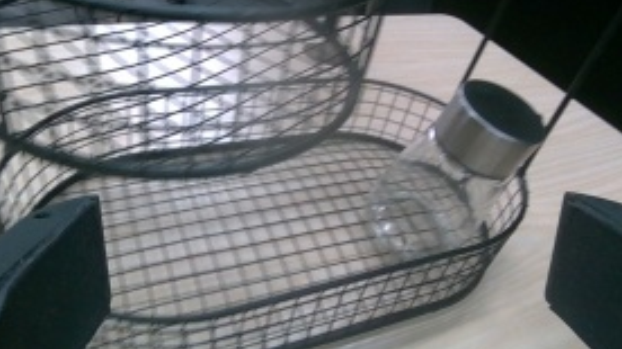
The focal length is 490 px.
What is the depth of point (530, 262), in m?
0.340
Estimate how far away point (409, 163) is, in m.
0.283
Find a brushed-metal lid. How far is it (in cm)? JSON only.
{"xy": [490, 129], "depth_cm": 23.9}
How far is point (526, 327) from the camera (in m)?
0.297
